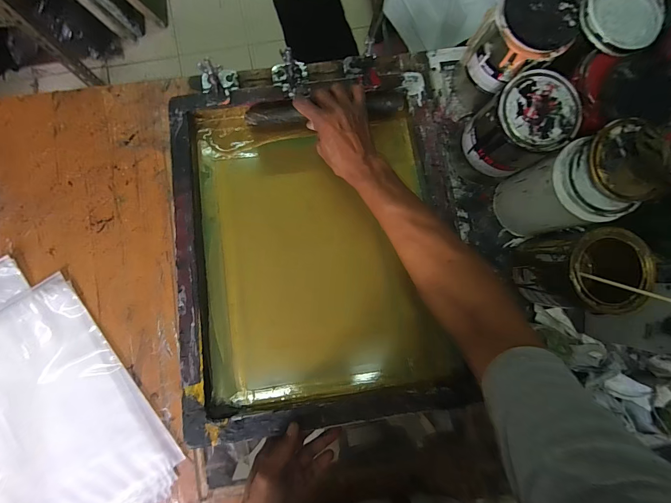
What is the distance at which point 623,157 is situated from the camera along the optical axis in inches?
15.70

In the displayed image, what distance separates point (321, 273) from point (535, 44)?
0.425m

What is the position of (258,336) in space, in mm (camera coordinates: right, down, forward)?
(-114, 126, 469)

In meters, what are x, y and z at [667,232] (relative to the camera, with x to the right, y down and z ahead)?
(0.457, -0.026, 0.459)

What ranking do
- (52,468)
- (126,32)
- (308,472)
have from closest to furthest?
(308,472), (52,468), (126,32)

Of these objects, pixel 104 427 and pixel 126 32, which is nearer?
pixel 104 427

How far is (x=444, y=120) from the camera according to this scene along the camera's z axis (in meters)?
0.571

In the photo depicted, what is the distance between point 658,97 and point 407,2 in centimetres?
62.8

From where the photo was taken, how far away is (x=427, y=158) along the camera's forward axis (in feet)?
1.639

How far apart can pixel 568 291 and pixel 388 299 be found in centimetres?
23.2

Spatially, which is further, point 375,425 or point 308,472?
point 375,425

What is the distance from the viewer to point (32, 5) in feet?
3.804

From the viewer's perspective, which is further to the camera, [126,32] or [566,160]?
[126,32]

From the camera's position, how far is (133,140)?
52.8cm

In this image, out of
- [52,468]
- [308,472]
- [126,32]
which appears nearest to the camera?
[308,472]

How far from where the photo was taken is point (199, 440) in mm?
398

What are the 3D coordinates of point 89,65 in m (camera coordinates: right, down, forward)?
(-1.042, -0.785, 1.332)

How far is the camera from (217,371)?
0.441 meters

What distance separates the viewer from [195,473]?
49.0 cm

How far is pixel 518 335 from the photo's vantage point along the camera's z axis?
0.975ft

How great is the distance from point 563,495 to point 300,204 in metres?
0.429

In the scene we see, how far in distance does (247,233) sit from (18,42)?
5.176 feet

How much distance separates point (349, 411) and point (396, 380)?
8.5cm
